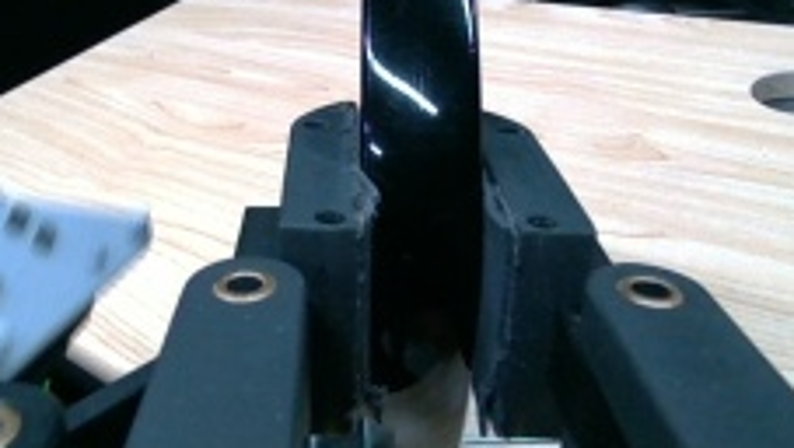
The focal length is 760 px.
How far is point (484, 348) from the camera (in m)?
0.089
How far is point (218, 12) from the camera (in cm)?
71.1
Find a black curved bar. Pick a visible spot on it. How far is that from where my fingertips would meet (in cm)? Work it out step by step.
Where the fingertips would meet: pixel (401, 190), depth ≈ 11.2 cm
Black curved bar: pixel (421, 78), depth ≈ 9.0 cm
Ahead = object depth - fingertip depth = 9.0 - 11.2 = -2.2 cm
Right of the fingertips ≈ 0.1 cm
Down from the fingertips ≈ -1.5 cm
Distance = √(ahead² + right² + down²) = √((-2.2)² + 0.1² + (-1.5)²) = 2.7 cm
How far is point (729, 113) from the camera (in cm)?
41.7
